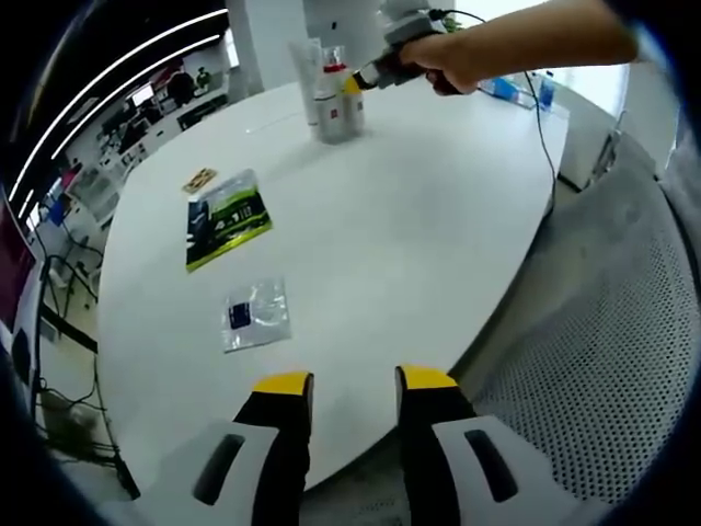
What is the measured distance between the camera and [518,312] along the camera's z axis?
167mm

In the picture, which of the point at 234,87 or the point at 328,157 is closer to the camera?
the point at 328,157

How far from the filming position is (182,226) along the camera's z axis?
26.8 cm

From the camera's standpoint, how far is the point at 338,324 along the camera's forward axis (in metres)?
0.174

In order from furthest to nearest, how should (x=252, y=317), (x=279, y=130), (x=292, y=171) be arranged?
1. (x=279, y=130)
2. (x=292, y=171)
3. (x=252, y=317)

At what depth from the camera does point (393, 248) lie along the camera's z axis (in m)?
0.211

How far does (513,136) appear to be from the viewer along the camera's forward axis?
0.364 meters

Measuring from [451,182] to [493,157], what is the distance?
134 millimetres

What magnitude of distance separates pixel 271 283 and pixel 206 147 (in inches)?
19.68

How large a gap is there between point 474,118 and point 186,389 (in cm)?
67.7

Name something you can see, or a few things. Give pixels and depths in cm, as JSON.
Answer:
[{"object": "white tabletop", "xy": [372, 231], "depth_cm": 22.4}]

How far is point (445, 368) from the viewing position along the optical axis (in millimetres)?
147

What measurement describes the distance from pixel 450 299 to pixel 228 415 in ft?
0.666

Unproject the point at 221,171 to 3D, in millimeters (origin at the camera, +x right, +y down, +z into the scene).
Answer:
(-236, -163, 342)

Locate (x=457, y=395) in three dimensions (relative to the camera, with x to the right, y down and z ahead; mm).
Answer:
(41, 53, 76)

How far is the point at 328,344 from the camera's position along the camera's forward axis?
0.165 m

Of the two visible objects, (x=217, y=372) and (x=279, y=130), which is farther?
(x=279, y=130)

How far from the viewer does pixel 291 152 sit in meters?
0.342
